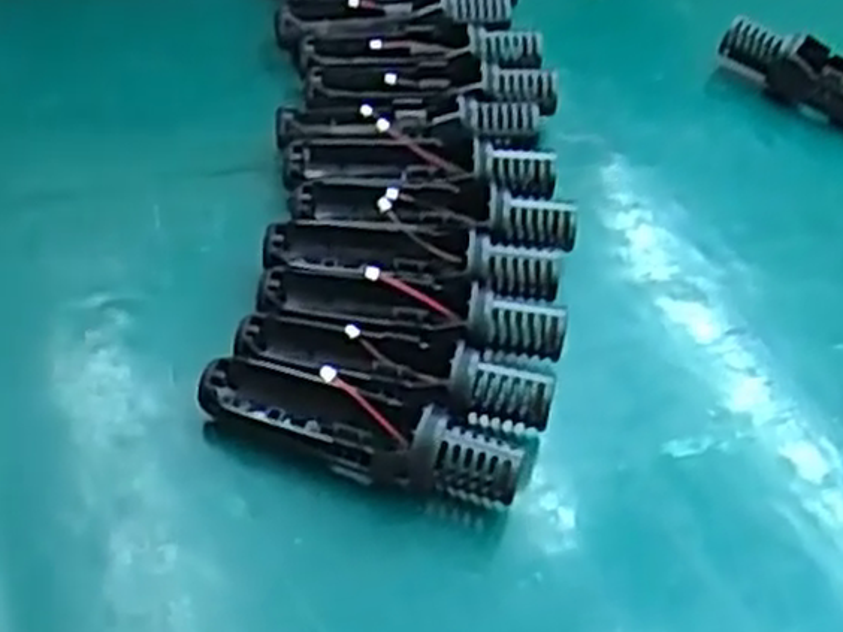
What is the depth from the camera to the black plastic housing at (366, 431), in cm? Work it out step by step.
Opposite edges: (198, 382), (528, 478)
Real size parallel to the image plane ≈ 12.6 cm
Size in the image = sqrt((528 - 198)^2 + (478 - 382)^2) = 344 px
Focal length ≈ 1130 px
Depth = focal length * real size / size in the image = 1130 * 12.6 / 344 = 41.4 cm
